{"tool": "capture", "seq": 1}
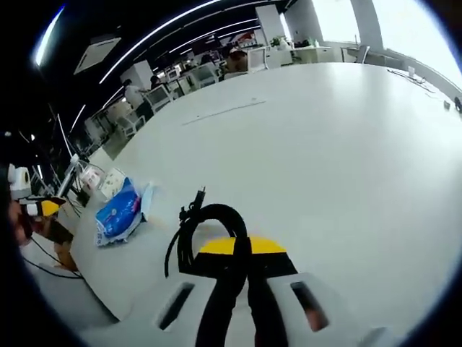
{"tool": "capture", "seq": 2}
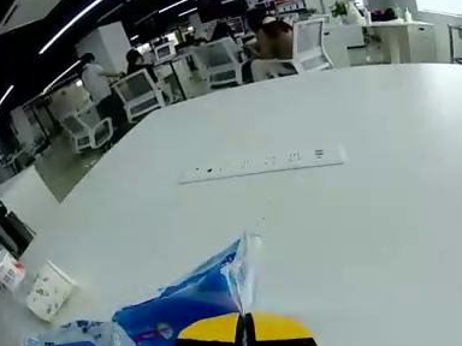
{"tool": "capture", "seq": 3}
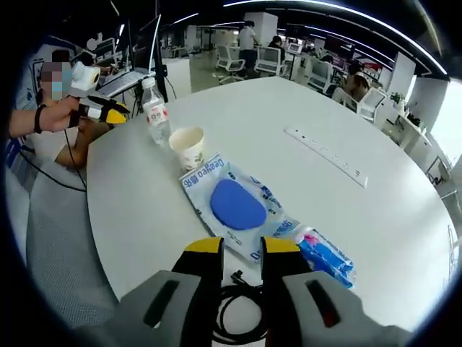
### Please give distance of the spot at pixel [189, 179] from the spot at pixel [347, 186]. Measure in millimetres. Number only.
355

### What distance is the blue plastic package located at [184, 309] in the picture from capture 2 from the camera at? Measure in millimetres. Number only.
133

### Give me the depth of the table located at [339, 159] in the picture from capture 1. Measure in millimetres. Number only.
187

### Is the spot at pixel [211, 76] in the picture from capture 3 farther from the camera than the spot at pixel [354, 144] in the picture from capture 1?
Yes.

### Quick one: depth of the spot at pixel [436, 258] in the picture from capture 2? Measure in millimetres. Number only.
183

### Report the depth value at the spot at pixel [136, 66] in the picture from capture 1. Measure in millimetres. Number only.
3636

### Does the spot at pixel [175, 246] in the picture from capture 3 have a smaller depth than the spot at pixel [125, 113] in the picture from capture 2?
Yes.

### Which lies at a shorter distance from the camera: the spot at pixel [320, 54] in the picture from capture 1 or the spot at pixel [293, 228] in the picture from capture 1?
spot at pixel [293, 228] in the picture from capture 1

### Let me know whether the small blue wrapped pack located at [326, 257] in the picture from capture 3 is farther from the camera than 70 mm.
Yes.

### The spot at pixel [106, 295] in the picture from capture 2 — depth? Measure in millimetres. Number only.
287

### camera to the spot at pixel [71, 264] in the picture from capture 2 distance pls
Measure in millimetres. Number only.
372

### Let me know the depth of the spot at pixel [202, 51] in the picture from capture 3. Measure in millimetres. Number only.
4222

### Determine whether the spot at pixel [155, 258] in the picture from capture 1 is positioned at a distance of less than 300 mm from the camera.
Yes.

